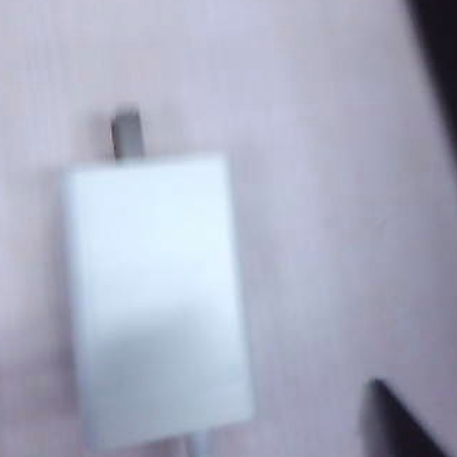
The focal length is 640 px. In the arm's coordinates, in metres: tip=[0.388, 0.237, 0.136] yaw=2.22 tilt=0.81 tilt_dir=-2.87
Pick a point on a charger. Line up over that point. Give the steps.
Charger: at (155, 294)
Where the gripper would land: (108, 338)
Offset right in the picture ≈ 0.011 m
Offset up in the picture ≈ 0.011 m
Picture right, in the arm's axes = (cos(yaw), sin(yaw)) = (cos(2.22), sin(2.22)) = (-0.605, 0.797)
Picture up, in the arm's axes = (-sin(yaw), cos(yaw)) = (-0.797, -0.605)
Move = offset right * picture right + offset up * picture up = 0.011 * (-0.605, 0.797) + 0.011 * (-0.797, -0.605) = (-0.015, 0.002) m
New position = tip + move = (0.388, 0.237) + (-0.015, 0.002) = (0.373, 0.239) m
Length of the move = sqrt((-0.015)^2 + 0.002^2) = 0.015 m
Lined up before the move (within 0.02 m)? 0.015 < 0.02, so yes
